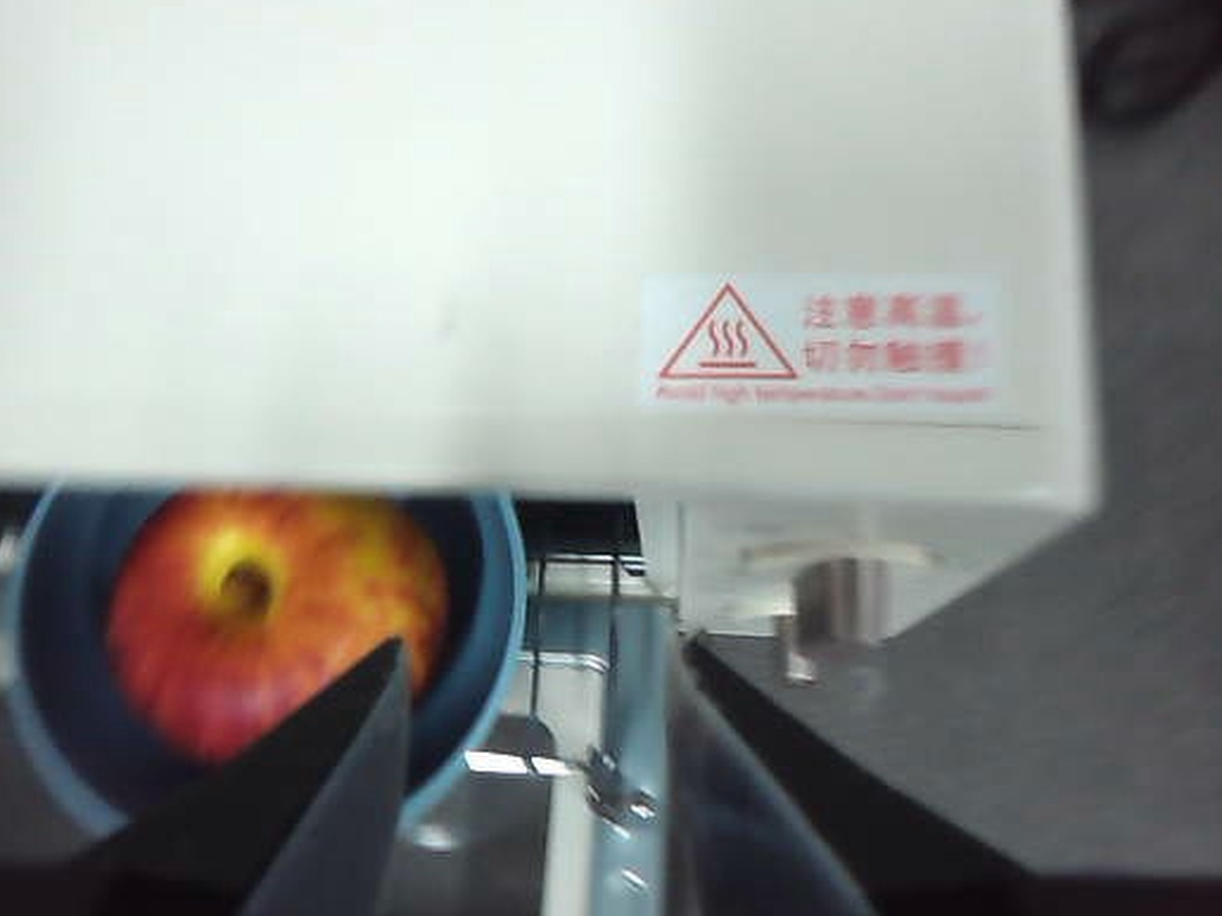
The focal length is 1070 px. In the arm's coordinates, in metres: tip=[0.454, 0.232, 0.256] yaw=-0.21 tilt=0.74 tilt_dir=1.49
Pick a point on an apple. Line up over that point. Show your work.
Apple: pixel (255, 594)
Spot straight below the gripper: (615, 778)
Error right in the picture: about -0.071 m
Error up in the picture: about 0.031 m
Picture right, in the arm's axes = (cos(yaw), sin(yaw)) = (cos(-0.21), sin(-0.21)) = (0.978, -0.208)
Picture up, in the arm's axes = (-sin(yaw), cos(yaw)) = (0.208, 0.978)
Move = error right * picture right + error up * picture up = -0.071 * (0.978, -0.208) + 0.031 * (0.208, 0.978) = (-0.063, 0.045) m
Target = tip + move = (0.454, 0.232) + (-0.063, 0.045) = (0.391, 0.277) m
Distance to move = sqrt((-0.063)^2 + 0.045^2) = 0.077 m
Already lined up (within 0.02 m)? 0.077 >= 0.02, so no
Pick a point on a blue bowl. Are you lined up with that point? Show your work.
Blue bowl: pixel (107, 765)
Spot straight below the gripper: (615, 778)
Error right in the picture: about -0.104 m
Error up in the picture: about -0.004 m
Picture right, in the arm's axes = (cos(yaw), sin(yaw)) = (cos(-0.21), sin(-0.21)) = (0.978, -0.208)
Picture up, in the arm's axes = (-sin(yaw), cos(yaw)) = (0.208, 0.978)
Move = error right * picture right + error up * picture up = -0.104 * (0.978, -0.208) + (-0.004) * (0.208, 0.978) = (-0.103, 0.018) m
Target = tip + move = (0.454, 0.232) + (-0.103, 0.018) = (0.351, 0.250) m
Distance to move = sqrt((-0.103)^2 + 0.018^2) = 0.105 m
Lined up (within 0.02 m)? 0.105 >= 0.02, so no
